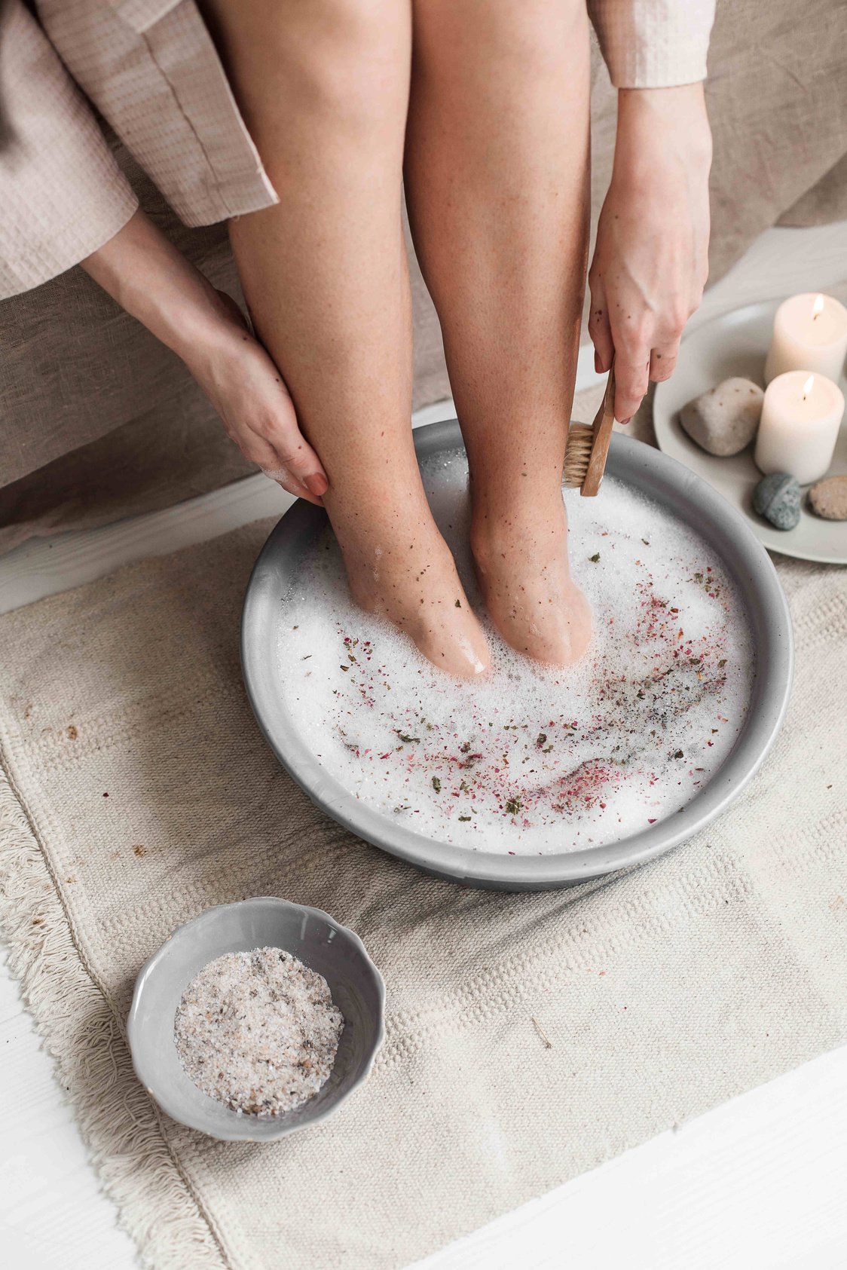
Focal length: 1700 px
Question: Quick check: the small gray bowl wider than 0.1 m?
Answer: yep

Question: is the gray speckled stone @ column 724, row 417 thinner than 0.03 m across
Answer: nope

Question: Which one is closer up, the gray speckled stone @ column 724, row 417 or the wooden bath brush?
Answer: wooden bath brush

